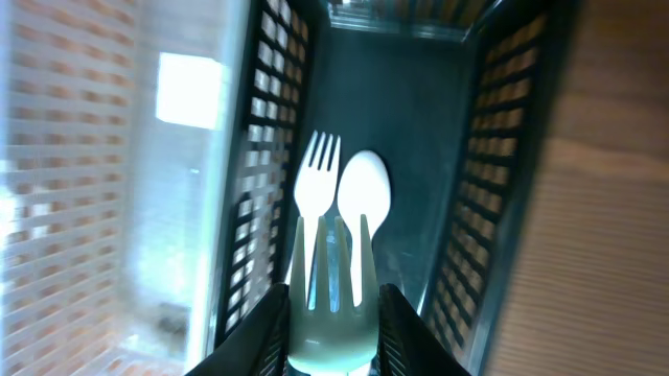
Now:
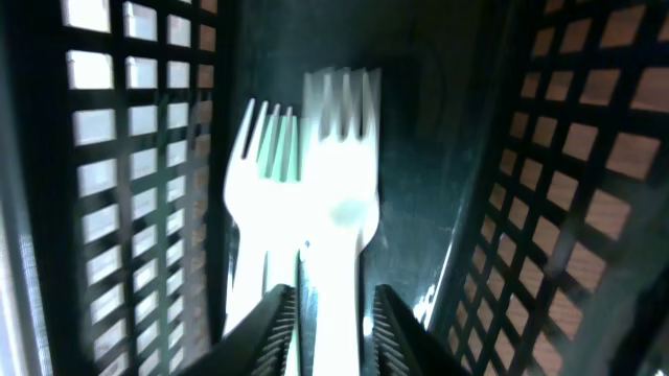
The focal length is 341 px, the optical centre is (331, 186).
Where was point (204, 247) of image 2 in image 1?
[277, 223]
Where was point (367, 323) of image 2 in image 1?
hidden
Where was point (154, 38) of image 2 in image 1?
[277, 94]
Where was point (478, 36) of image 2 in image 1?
[448, 97]
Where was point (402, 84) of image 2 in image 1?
[404, 123]
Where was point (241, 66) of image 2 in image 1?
[308, 111]
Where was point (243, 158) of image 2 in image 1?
[306, 165]
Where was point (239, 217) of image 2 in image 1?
[301, 204]
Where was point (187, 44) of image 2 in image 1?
[287, 98]
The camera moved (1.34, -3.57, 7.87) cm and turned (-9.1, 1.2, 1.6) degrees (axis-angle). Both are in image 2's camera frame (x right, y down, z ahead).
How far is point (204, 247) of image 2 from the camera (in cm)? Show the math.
In image 1: (277, 223)
Lens distortion: small
Corrected for the turn = (277, 223) rotated by (9.1, -1.2, -1.6) degrees = (270, 170)
Disparity in y = 170 - 247 = -77 px
Pixels from centre = 170 - 186 = -16 px
Depth = (focal length · move down - pixels from centre · move ahead) / disparity = (341 · (-3.57) - (-16) · 7.87) / (-77) = (-1217.37 - (-125.92)) / (-77) = -1091.45 / (-77) = 14.2 cm
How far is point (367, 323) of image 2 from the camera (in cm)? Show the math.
In image 1: hidden, so can't triangulate
Depth by eye ≈ 16.0 cm
